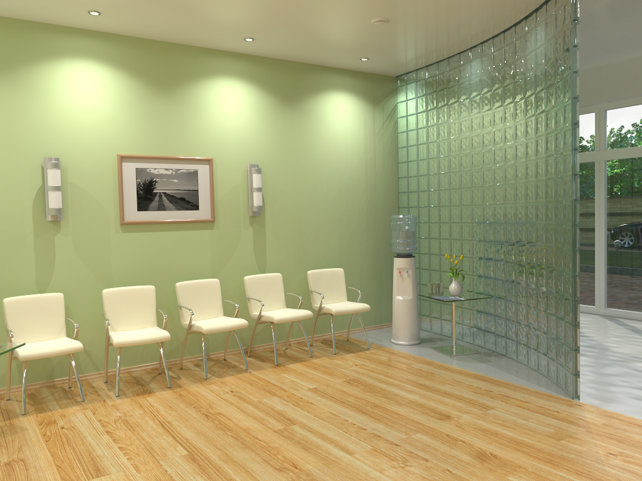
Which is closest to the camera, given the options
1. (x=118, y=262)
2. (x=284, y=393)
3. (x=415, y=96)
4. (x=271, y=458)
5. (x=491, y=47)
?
(x=271, y=458)

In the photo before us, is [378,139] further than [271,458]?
Yes

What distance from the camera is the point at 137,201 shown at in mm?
5589

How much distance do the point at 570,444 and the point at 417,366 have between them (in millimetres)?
2047

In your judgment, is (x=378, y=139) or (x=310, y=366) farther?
(x=378, y=139)

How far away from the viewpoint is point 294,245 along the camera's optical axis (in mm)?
6629

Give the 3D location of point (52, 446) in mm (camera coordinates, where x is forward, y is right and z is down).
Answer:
(3784, -1824, 1406)

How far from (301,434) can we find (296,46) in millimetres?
4025

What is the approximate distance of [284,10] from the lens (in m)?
4.92

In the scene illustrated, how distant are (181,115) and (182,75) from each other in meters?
0.42

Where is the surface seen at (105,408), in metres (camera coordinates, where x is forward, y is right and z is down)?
(4.54, -1.76, 1.37)

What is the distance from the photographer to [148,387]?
505cm

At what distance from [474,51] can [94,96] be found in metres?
4.02

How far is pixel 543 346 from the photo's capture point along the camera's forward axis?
5.11 metres

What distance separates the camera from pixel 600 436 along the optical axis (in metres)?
3.73

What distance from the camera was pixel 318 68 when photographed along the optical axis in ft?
22.1

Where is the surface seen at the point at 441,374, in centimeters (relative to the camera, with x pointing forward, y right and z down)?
(525, 114, 126)

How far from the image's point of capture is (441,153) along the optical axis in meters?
6.75

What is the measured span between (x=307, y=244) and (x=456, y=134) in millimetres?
2187

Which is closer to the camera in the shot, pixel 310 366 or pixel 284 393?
pixel 284 393

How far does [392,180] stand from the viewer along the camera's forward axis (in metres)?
7.46

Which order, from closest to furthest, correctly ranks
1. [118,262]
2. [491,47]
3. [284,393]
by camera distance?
[284,393] < [118,262] < [491,47]

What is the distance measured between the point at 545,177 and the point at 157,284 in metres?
3.90
